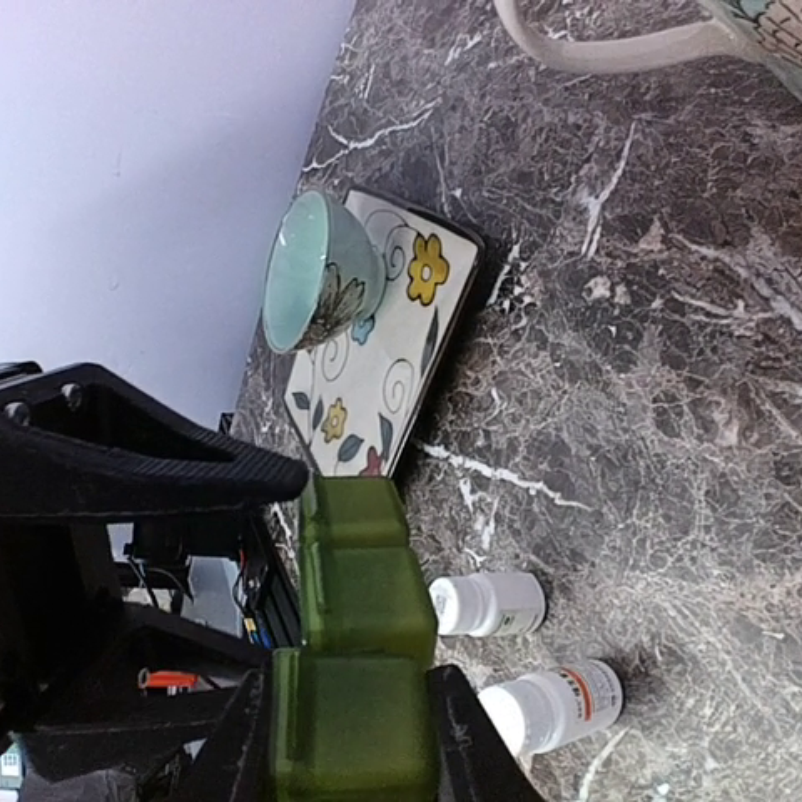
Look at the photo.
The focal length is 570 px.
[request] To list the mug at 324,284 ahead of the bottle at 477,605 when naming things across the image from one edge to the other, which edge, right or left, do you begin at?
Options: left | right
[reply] left
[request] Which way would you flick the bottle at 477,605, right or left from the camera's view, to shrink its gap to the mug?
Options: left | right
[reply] left
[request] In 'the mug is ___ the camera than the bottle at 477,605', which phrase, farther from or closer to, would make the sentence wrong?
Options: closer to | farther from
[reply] closer to
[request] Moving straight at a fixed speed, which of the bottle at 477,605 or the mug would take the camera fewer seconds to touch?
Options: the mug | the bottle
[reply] the bottle
